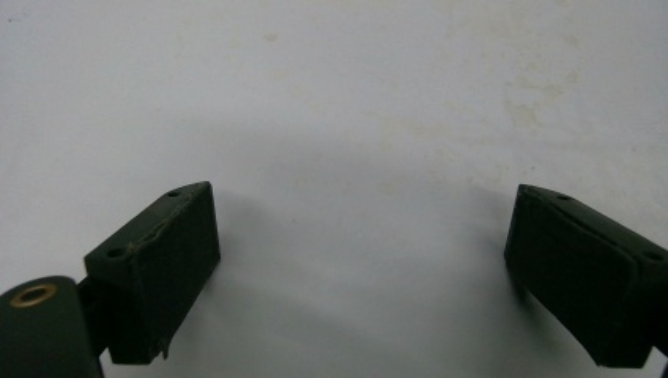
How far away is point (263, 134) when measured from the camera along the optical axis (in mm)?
123

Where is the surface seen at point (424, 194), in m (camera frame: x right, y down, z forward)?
(0.030, 0.002, 0.115)

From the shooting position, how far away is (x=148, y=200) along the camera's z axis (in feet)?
0.364

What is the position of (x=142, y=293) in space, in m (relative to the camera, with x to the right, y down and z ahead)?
(-0.034, 0.019, 0.061)

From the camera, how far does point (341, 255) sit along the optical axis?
0.105 metres

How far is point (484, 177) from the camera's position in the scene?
118 mm

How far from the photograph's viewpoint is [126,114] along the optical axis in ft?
0.412

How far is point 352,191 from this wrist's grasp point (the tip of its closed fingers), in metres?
0.007

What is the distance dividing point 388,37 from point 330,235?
0.303 feet

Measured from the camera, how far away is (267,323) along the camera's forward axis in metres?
0.096

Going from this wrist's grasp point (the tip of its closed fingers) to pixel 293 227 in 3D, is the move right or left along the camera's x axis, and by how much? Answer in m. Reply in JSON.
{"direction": "left", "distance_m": 0.021}

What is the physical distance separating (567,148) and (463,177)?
1.67 inches

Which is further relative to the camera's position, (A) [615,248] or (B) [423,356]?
(B) [423,356]

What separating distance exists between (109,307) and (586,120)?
161mm

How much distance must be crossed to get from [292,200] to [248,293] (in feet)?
0.104

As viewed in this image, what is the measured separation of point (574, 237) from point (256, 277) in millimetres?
80

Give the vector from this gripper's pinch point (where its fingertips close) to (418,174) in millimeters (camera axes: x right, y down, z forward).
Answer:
(20, -12, 6)

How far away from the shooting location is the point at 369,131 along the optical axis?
0.411ft

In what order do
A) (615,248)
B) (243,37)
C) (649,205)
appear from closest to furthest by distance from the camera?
(615,248), (649,205), (243,37)

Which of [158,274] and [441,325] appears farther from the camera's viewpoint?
[441,325]

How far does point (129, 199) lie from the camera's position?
0.111 metres

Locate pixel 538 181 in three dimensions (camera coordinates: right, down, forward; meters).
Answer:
(0.071, -0.002, 0.118)

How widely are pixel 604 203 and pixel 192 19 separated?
0.175 meters

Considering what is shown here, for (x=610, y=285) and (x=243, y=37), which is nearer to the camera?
(x=610, y=285)

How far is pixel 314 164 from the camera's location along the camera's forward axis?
0.389ft

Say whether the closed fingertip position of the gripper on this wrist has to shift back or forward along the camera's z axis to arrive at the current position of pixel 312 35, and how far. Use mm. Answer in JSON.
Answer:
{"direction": "forward", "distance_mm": 34}

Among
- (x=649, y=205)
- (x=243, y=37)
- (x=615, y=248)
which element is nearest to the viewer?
(x=615, y=248)
